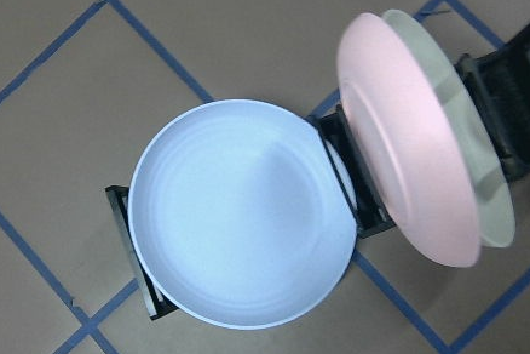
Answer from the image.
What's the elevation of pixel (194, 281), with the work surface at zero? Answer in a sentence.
Relative to the work surface, the height of pixel (194, 281) is 0.042 m.
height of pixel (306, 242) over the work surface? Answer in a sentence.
Relative to the work surface, the height of pixel (306, 242) is 0.027 m.
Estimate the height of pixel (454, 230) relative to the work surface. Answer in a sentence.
Relative to the work surface, the height of pixel (454, 230) is 0.177 m.
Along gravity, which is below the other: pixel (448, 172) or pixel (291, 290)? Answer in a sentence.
Of pixel (448, 172) and pixel (291, 290), pixel (291, 290) is lower.
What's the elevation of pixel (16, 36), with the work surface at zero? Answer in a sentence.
Pixel (16, 36) is 0.000 m above the work surface.
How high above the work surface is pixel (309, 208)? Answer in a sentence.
Relative to the work surface, the height of pixel (309, 208) is 0.025 m.
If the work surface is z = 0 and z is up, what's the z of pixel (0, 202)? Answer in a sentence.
Relative to the work surface, the height of pixel (0, 202) is 0.000 m.
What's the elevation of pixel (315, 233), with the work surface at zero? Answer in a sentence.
Pixel (315, 233) is 0.027 m above the work surface.
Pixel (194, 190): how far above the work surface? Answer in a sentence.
Relative to the work surface, the height of pixel (194, 190) is 0.040 m.
